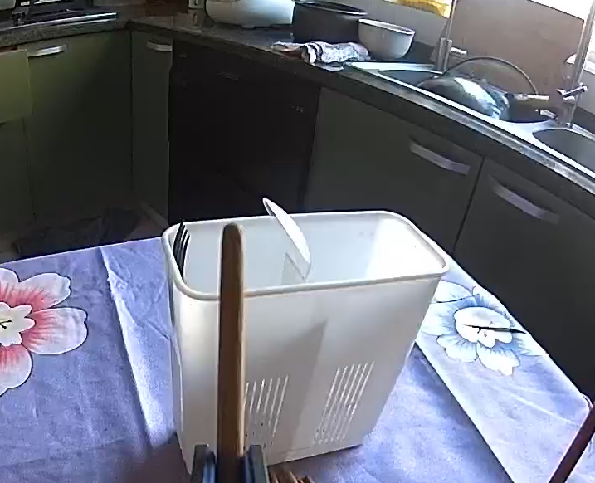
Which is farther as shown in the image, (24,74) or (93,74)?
(93,74)

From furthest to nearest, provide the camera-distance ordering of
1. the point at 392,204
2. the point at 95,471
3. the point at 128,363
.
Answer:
the point at 392,204 > the point at 128,363 > the point at 95,471

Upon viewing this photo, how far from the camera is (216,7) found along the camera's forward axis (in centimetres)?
143.9

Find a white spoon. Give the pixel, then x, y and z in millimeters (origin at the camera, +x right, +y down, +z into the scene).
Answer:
(293,231), at (-2, -5, 265)

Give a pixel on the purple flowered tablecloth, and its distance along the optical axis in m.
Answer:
(31, 425), 0.309 m

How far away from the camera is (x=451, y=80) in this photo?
112.7 cm

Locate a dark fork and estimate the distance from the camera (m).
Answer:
(181,246), 0.244 m

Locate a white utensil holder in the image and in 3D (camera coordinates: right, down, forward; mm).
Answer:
(305, 334), at (4, 45, 249)

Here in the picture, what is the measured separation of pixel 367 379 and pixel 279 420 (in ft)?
0.188

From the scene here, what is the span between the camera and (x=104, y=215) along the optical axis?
6.176 feet

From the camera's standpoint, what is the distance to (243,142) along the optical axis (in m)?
1.327

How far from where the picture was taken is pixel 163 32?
1436 millimetres

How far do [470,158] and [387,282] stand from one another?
27.13 inches

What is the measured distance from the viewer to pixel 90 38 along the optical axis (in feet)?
4.901

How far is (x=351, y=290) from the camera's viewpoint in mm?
241

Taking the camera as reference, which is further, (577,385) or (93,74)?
(93,74)

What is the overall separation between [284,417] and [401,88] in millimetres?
843

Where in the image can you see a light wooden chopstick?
(231, 392)

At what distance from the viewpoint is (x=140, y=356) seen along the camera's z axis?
1.263ft

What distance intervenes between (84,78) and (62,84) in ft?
0.257

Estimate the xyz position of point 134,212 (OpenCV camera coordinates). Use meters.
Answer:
(-0.630, -0.127, 1.934)

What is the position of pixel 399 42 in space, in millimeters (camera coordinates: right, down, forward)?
(273, -522, 1246)
